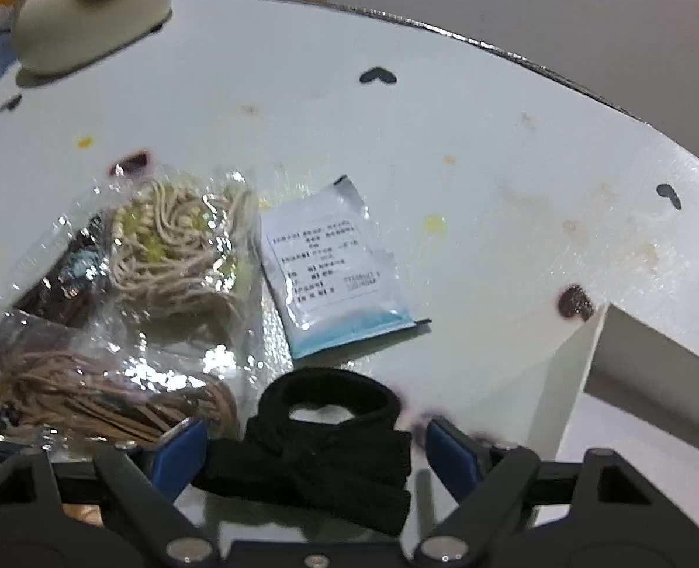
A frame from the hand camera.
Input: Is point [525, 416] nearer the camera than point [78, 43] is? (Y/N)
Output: Y
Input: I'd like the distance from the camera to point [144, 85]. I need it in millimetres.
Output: 309
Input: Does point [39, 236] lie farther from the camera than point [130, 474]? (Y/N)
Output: Y
